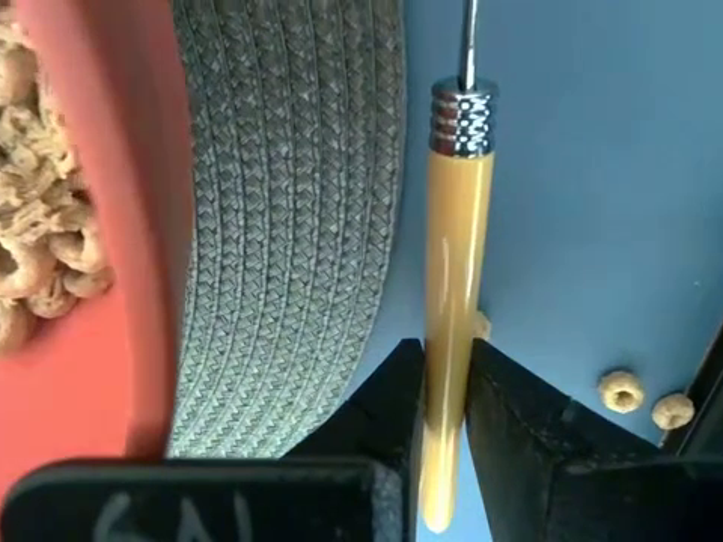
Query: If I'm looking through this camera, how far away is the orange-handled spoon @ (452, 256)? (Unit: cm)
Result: 8.1
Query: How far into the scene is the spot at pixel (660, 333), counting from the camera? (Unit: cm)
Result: 11.2
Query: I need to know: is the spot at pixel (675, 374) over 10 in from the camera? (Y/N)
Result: N
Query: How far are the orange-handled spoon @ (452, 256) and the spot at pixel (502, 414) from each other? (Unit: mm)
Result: 27
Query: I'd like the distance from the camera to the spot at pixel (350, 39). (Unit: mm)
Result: 83
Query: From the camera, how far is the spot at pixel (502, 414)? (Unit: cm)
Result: 7.2
